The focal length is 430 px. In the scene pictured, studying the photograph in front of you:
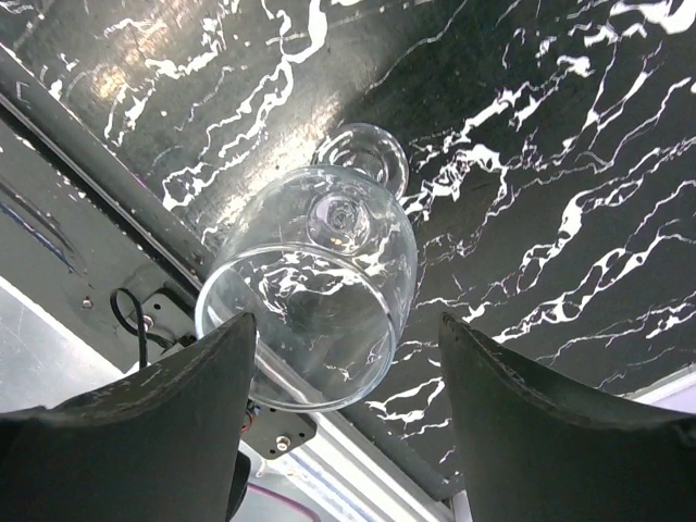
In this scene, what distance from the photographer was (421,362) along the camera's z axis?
1.231ft

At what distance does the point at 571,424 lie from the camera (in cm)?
5.8

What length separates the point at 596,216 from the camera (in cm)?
30.8

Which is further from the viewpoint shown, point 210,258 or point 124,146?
point 210,258

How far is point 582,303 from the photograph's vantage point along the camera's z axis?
339 millimetres

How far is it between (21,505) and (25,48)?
350 mm

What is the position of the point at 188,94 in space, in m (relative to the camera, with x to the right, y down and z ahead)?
(-0.113, -0.119, 0.292)

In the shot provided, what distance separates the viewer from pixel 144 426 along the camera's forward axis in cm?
6.6

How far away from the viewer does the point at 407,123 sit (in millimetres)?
290

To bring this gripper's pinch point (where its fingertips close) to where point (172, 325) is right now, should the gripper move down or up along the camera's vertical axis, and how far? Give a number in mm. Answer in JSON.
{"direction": "down", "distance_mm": 32}

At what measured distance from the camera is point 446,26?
0.26 m

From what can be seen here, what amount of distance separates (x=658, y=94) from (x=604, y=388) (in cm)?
24.3

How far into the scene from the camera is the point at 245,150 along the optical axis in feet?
1.00

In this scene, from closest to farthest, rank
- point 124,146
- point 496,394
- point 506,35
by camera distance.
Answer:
1. point 496,394
2. point 506,35
3. point 124,146

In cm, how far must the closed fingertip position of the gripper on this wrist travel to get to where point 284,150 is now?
19.1

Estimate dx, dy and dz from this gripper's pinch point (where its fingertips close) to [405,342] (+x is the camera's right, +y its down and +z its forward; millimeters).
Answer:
(47, 46, 218)

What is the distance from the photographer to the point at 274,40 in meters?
0.27

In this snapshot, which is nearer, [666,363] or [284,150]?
[284,150]

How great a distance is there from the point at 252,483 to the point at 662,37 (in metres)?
0.52

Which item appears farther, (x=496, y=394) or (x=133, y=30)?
(x=133, y=30)

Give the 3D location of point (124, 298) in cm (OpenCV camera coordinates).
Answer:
(-19.4, 2.8, 36.0)

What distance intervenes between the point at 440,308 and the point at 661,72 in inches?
8.51

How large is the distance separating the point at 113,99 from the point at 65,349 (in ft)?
0.80

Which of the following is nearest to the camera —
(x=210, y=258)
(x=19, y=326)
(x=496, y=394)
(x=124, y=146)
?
(x=496, y=394)

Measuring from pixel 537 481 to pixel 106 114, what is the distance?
1.127 ft

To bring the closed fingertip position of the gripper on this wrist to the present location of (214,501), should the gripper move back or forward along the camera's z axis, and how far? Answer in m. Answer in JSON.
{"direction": "back", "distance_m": 0.050}

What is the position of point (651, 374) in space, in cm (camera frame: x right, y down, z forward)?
(25.8, 9.4, 36.3)
